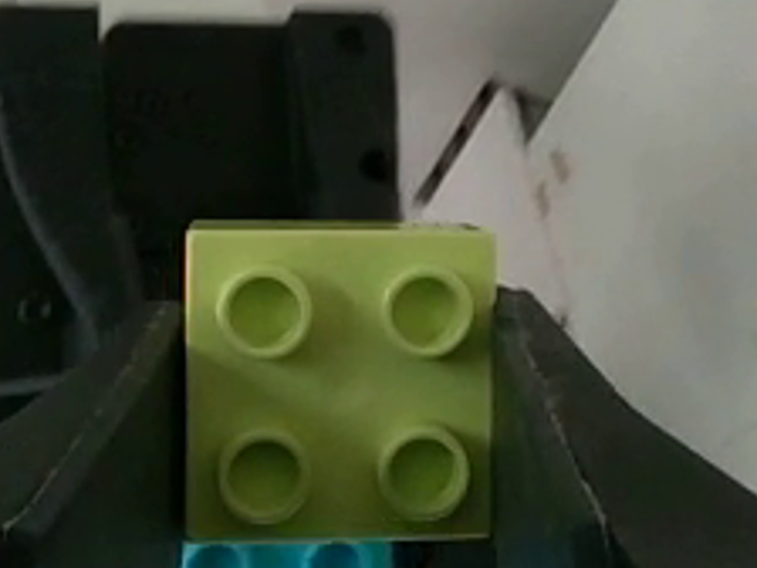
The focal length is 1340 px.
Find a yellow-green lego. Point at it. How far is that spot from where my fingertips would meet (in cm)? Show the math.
Where the fingertips would meet: pixel (344, 321), depth ≈ 14.9 cm
Yellow-green lego: pixel (336, 339), depth ≈ 13.2 cm
Forward = object depth - fingertip depth = 13.2 - 14.9 = -1.7 cm
Right of the fingertips ≈ 0.0 cm
Down from the fingertips ≈ 0.0 cm
Straight-line distance = √(forward² + right² + down²) = √((-1.7)² + 0.0² + 0.0²) = 1.7 cm
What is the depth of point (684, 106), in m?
0.553
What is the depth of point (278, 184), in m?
0.274
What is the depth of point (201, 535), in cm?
13.1
